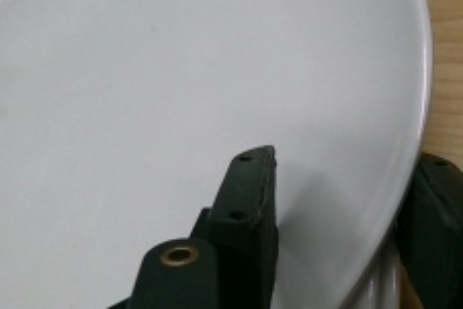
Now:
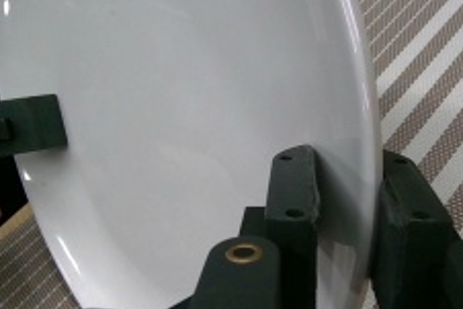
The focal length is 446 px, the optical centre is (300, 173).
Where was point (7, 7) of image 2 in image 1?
out of view
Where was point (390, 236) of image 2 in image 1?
on the gripper
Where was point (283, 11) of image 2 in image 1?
out of view
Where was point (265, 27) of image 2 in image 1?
out of view
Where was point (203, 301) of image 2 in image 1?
on the gripper
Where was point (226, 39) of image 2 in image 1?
out of view
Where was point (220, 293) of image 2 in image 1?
on the gripper
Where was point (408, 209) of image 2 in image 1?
on the gripper
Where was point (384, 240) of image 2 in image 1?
on the gripper
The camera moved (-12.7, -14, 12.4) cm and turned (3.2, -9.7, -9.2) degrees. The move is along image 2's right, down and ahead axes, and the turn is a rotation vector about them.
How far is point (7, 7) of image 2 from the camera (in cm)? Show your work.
Same point in image 1: out of view, so can't triangulate
Depth by eye ≈ 19.9 cm
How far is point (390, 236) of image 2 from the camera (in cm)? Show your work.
Same point in image 1: it moves with the camera, so can't triangulate
Depth by eye ≈ 8.0 cm
